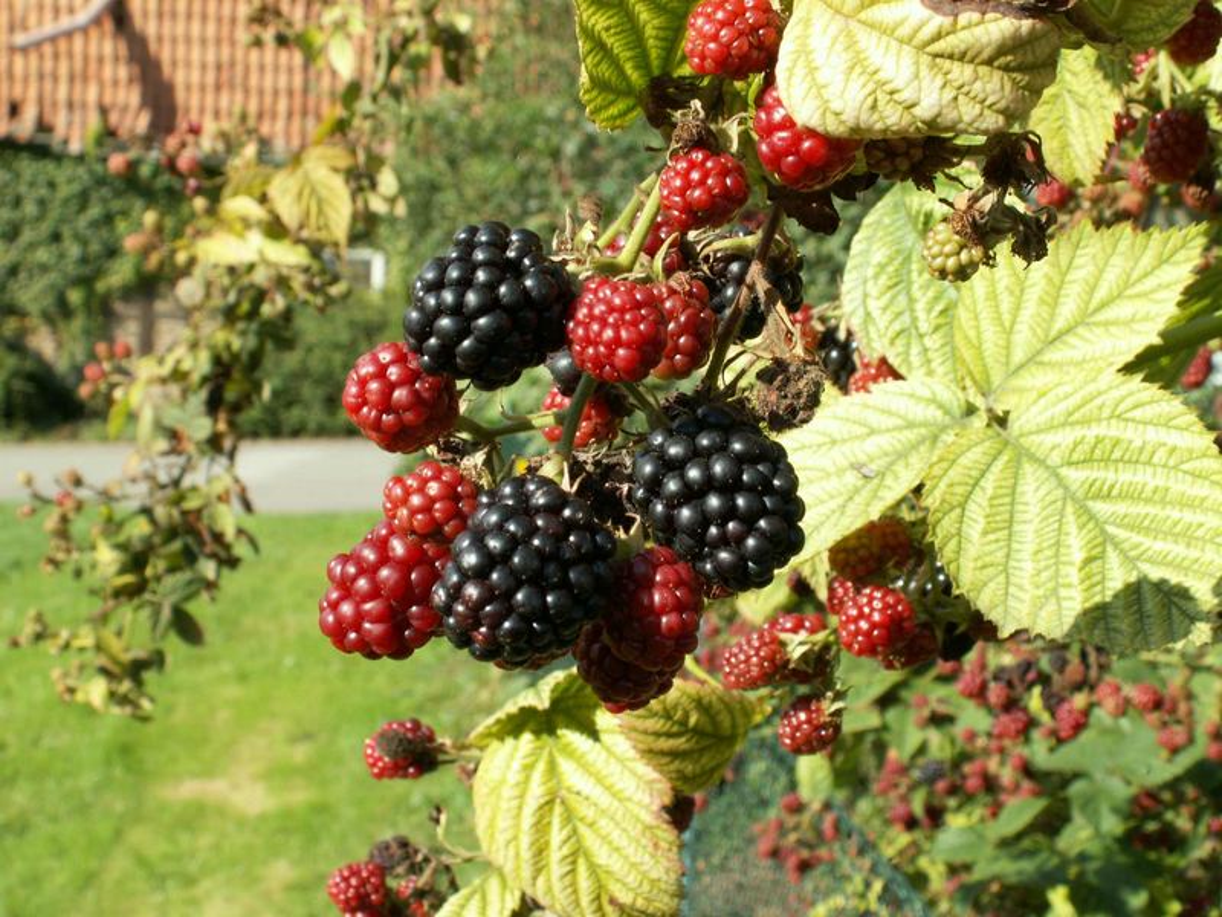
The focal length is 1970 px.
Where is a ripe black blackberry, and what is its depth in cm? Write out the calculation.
Position in the image: (526, 573)
Edges: (475, 657), (572, 495)
Size in pixels = sqrt((572 - 475)**2 + (657 - 495)**2) = 189 px
True size ~ 2.2 cm
Depth = focal length * true size / size in pixels = 1970 * 2.2 / 189 = 22.9 cm
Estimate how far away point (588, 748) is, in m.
0.318
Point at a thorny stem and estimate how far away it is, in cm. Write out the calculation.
Position in the image: (741, 298)
Edges: (704, 393), (779, 205)
Size in pixels = sqrt((779 - 704)**2 + (393 - 205)**2) = 202 px
True size ~ 2.3 cm
Depth = focal length * true size / size in pixels = 1970 * 2.3 / 202 = 22.4 cm
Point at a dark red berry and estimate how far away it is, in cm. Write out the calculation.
Position in the image: (382, 595)
Edges: (345, 651), (419, 538)
Size in pixels = sqrt((419 - 345)**2 + (651 - 538)**2) = 135 px
True size ~ 1.6 cm
Depth = focal length * true size / size in pixels = 1970 * 1.6 / 135 = 23.3 cm
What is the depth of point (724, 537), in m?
0.226
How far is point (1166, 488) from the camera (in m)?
0.271
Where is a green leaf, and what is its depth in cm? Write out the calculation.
Position in the image: (1071, 309)
Edges: (958, 361), (1202, 242)
Size in pixels = sqrt((1202 - 958)**2 + (361 - 242)**2) = 271 px
True size ~ 4.2 cm
Depth = focal length * true size / size in pixels = 1970 * 4.2 / 271 = 30.5 cm
